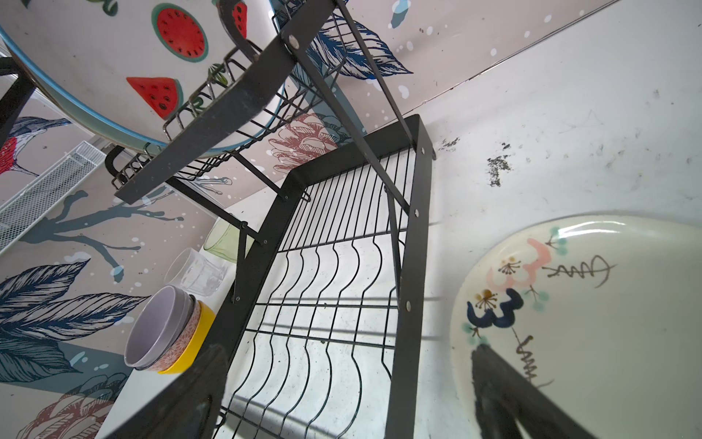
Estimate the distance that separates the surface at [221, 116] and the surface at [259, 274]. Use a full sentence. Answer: A string stretched from the surface at [221, 116] to the surface at [259, 274] would measure 12.3 inches.
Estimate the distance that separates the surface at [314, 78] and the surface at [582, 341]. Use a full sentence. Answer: A string stretched from the surface at [314, 78] to the surface at [582, 341] would measure 10.1 inches.
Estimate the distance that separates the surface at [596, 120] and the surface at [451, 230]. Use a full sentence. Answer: A string stretched from the surface at [596, 120] to the surface at [451, 230] would measure 7.3 inches.
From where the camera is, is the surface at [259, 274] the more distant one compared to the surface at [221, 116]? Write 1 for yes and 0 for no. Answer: 1
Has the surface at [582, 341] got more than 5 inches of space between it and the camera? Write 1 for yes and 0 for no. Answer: 1
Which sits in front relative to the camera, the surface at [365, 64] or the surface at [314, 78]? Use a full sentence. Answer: Between the surface at [365, 64] and the surface at [314, 78], the one that comes first in depth is the surface at [314, 78].
